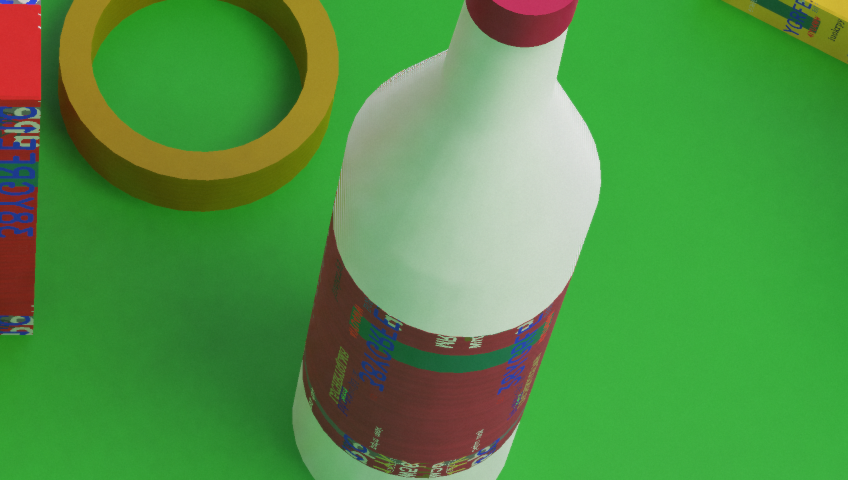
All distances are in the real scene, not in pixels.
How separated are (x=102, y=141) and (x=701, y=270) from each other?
0.709 ft

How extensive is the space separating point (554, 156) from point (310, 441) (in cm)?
20.7

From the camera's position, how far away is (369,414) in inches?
42.31

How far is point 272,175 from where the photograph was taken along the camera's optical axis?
1.180 metres

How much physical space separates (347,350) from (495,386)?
4.7 cm

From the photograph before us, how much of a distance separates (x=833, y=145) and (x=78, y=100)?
274 millimetres

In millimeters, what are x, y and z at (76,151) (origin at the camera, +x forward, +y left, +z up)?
(1192, 122, 31)

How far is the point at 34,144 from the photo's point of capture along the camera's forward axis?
40.72 inches

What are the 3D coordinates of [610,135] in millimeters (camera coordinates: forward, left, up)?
(1220, -67, 38)

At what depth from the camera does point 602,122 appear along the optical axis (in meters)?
1.222

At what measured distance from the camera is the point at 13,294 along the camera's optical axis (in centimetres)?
112.8

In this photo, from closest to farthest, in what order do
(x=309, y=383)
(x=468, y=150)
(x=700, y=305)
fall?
(x=468, y=150), (x=309, y=383), (x=700, y=305)

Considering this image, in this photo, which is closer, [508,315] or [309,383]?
[508,315]

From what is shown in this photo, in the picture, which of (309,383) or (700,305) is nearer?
(309,383)

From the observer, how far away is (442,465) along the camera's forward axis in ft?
3.610

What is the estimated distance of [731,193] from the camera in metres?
1.215

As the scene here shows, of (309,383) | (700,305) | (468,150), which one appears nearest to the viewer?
(468,150)

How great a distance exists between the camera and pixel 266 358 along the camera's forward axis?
3.821 feet

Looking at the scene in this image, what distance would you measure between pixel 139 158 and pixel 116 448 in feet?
0.332

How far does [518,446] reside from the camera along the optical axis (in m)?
1.161

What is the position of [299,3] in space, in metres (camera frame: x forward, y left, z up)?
(1.201, 0.044, 0.084)

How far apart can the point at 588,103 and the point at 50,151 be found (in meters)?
0.195

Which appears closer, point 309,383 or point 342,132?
point 309,383
